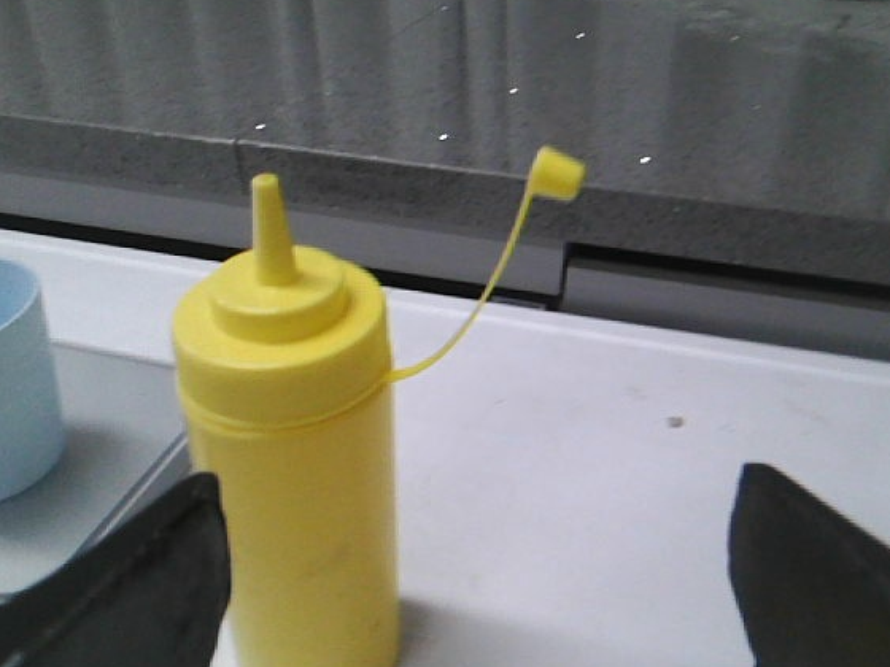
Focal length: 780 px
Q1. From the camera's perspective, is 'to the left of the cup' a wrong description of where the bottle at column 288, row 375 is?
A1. yes

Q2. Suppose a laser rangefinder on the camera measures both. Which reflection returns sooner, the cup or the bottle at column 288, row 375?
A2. the bottle

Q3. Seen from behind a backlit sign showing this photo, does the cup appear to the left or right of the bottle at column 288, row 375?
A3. right

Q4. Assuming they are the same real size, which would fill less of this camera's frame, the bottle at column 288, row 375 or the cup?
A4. the cup

